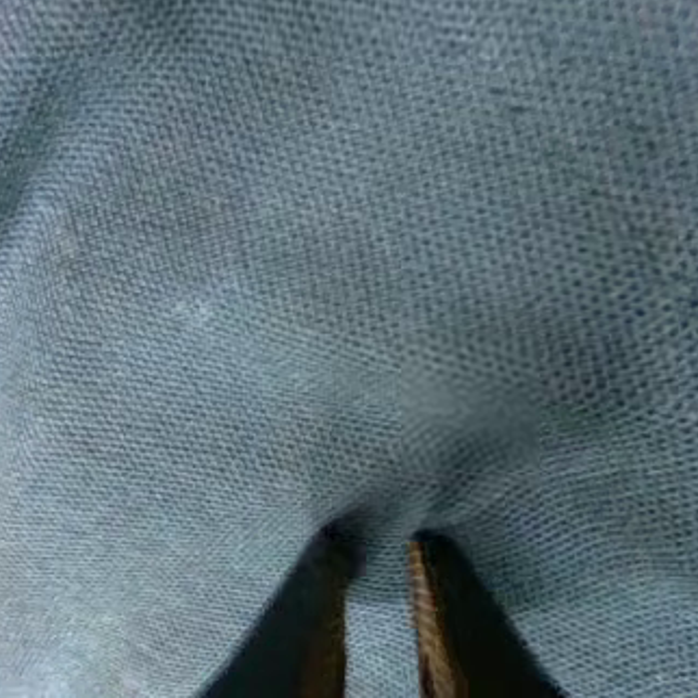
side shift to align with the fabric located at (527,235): 14 millimeters right
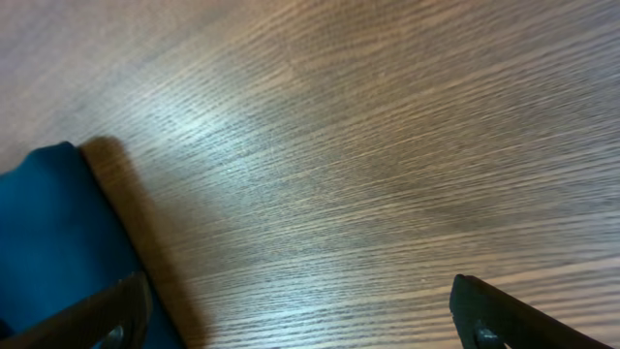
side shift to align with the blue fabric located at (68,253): 156 millimeters left
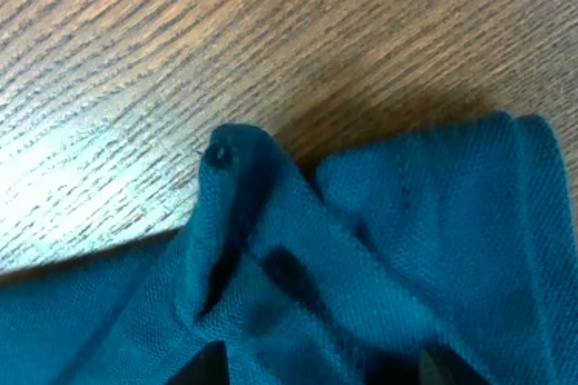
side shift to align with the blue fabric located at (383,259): 10 millimeters right
